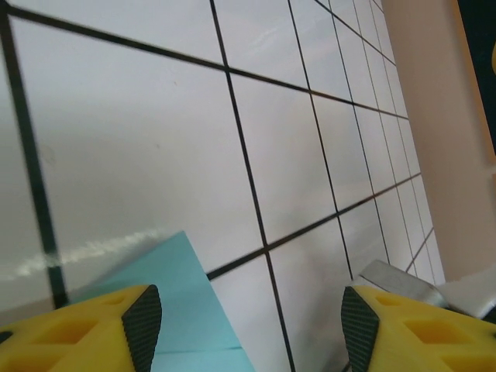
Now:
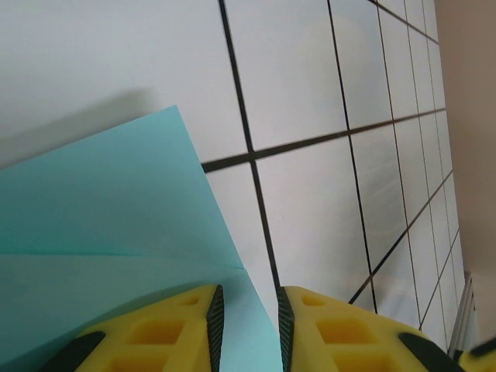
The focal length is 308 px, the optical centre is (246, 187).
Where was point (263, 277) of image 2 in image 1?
[279, 349]
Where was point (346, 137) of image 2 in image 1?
[338, 217]
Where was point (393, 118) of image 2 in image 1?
[376, 191]
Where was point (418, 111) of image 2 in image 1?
[398, 180]
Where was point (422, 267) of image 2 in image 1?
hidden
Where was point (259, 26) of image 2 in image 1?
[267, 145]
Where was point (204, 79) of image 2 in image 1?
[231, 196]
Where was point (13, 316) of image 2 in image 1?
out of view
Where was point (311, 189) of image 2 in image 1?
[312, 268]
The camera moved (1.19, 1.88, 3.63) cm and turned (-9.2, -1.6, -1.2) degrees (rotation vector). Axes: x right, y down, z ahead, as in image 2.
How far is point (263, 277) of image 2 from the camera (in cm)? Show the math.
In image 1: (279, 349)
Lens distortion: small
Corrected for the turn = (279, 349) rotated by (9.2, 1.6, 1.2) degrees = (283, 291)
Disparity in x = 283 − 263 = 20 px
Pixels from centre = 283 − 246 = 37 px
Depth = (focal length × move right − pixels from centre × move ahead) ÷ disparity = (308 × 1.19 − 37 × 3.63) ÷ 20 = (366.52 − 134.31) ÷ 20 = 232.21 ÷ 20 = 11.6 cm
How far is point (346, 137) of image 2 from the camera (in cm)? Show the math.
In image 1: (338, 217)
Lens distortion: small
Corrected for the turn = (338, 217) rotated by (9.2, 1.6, 1.2) degrees = (347, 169)
Disparity in y = 169 − 137 = 32 px
Pixels from centre = 169 − 187 = -18 px
Depth = (focal length × move down − pixels from centre × move ahead) ÷ disparity = (308 × 1.88 − (-18) × 3.63) ÷ 32 = (579.04 − (-65.34)) ÷ 32 = 644.38 ÷ 32 = 20.1 cm
